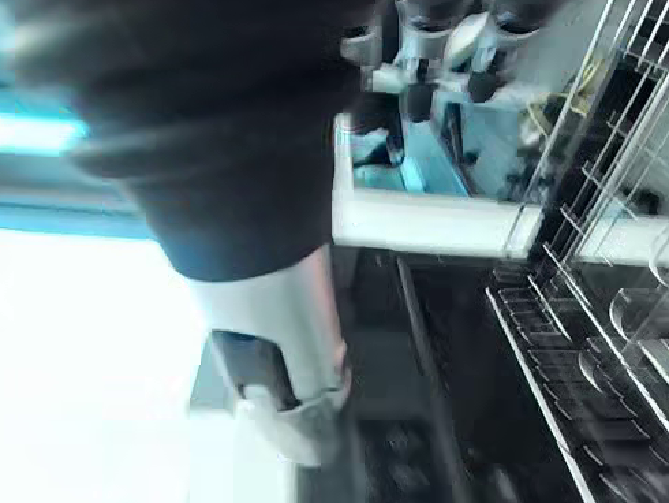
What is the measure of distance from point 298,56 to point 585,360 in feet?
1.715

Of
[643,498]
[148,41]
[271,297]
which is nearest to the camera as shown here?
[148,41]

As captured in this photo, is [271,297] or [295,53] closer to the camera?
[295,53]

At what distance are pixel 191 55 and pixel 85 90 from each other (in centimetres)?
2.7

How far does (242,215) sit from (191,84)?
44 millimetres

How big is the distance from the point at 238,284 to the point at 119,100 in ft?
0.239

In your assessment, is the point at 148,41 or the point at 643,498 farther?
the point at 643,498

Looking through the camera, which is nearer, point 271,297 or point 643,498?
point 271,297

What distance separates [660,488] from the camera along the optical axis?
0.345 meters

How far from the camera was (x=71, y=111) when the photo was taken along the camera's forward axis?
4.34 inches

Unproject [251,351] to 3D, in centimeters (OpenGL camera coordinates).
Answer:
(-3.5, -4.3, -18.1)

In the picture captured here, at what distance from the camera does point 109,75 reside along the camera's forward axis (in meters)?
0.099

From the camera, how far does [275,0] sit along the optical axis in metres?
0.094

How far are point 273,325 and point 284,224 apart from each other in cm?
4.6

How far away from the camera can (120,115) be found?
0.341 ft

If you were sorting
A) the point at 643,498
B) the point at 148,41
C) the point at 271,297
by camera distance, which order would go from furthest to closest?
the point at 643,498
the point at 271,297
the point at 148,41

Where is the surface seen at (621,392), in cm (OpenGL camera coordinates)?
(31.0, -15.2, -43.4)

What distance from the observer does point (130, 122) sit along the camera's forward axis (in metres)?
0.105

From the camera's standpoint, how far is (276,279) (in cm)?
15.9

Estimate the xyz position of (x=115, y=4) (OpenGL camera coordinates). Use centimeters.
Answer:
(-4.8, 5.4, -9.0)

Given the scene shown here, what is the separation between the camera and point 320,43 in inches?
4.27

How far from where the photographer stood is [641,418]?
15.84 inches

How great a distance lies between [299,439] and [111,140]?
0.570 feet
